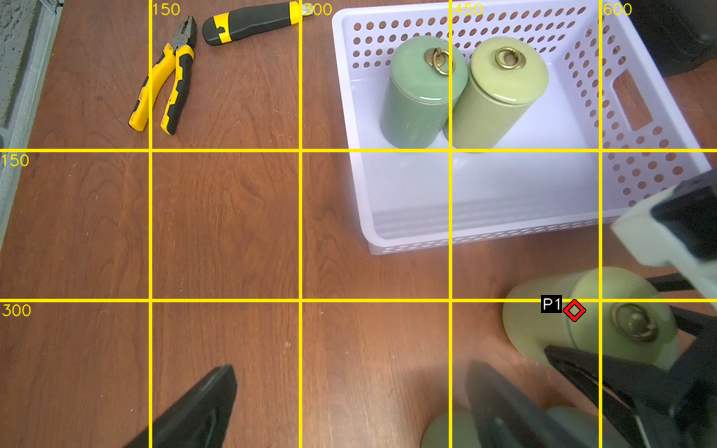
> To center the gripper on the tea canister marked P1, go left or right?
Right.
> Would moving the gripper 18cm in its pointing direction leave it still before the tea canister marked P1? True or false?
False.
